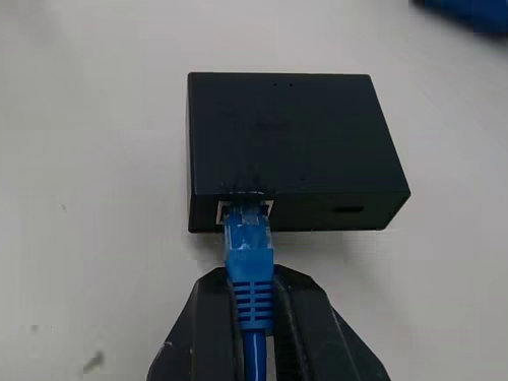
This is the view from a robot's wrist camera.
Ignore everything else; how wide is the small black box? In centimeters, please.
5.2 centimetres.
